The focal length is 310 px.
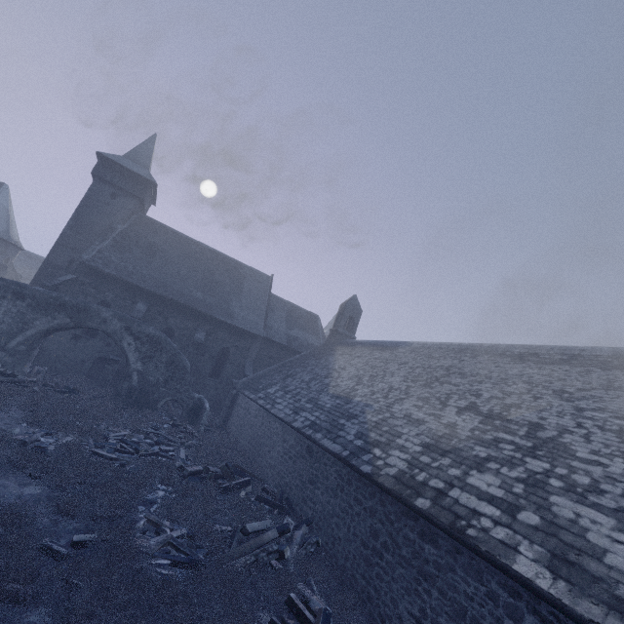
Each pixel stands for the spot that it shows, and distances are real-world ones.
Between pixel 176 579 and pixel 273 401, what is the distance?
10.6 meters

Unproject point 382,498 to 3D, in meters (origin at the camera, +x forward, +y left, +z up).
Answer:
(7.91, -1.79, -4.73)

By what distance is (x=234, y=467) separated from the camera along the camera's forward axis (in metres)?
12.0

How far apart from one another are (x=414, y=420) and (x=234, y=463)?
7491 mm

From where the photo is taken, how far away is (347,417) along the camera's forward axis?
1200cm

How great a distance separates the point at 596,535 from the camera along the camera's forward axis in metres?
5.06

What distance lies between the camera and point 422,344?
17688 millimetres

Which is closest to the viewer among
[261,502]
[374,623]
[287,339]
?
[374,623]

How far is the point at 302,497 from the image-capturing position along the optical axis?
35.3ft

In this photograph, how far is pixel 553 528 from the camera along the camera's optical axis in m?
5.39

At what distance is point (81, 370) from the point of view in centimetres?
2006

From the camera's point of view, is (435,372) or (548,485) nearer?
(548,485)

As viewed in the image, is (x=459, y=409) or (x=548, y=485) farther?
(x=459, y=409)

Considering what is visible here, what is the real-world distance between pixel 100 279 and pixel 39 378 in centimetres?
745

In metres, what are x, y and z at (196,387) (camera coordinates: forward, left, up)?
(23.05, 8.53, -5.58)

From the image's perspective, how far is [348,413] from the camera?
12.3m

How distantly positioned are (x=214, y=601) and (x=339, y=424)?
6.66m

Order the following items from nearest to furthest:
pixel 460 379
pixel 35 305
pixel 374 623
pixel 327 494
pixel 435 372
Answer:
pixel 374 623
pixel 327 494
pixel 460 379
pixel 435 372
pixel 35 305

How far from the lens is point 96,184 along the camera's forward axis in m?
23.3

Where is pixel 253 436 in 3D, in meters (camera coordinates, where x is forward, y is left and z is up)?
(16.52, 3.07, -6.58)

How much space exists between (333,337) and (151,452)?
1575cm

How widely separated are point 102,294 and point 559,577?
24531mm

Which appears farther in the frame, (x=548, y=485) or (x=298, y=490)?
(x=298, y=490)
